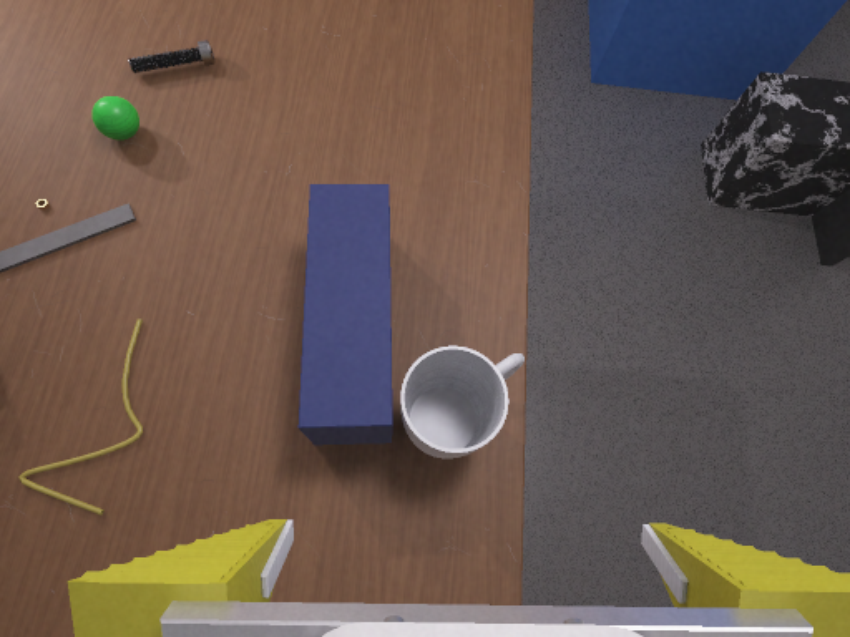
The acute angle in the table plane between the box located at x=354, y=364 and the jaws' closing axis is 87°.
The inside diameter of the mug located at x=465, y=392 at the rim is 7.5 cm.
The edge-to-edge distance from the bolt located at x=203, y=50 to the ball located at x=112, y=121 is 5.1 cm.
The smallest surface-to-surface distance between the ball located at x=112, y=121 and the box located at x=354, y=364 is 22.5 cm.
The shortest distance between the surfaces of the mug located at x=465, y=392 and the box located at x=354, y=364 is 0.6 cm.
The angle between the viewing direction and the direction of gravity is 21°.
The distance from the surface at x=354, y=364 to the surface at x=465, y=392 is 12.7 cm.
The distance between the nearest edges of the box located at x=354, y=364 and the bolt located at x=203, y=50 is 25.1 cm.
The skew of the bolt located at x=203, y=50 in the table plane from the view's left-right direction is 17°.
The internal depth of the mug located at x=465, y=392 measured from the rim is 9.3 cm.
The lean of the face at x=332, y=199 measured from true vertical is 90°.
